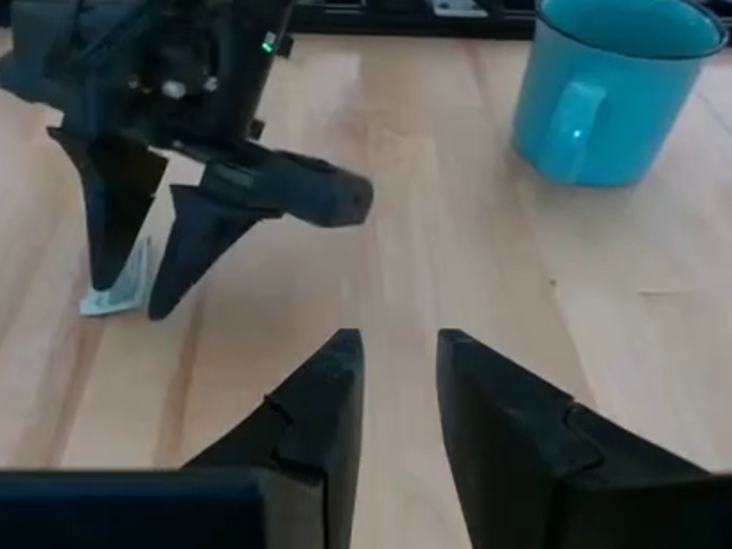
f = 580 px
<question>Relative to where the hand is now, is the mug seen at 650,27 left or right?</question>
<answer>right</answer>
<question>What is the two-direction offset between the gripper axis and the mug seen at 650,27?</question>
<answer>Right 188mm; up 62mm</answer>
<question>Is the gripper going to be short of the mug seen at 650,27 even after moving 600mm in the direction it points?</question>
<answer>Nope</answer>
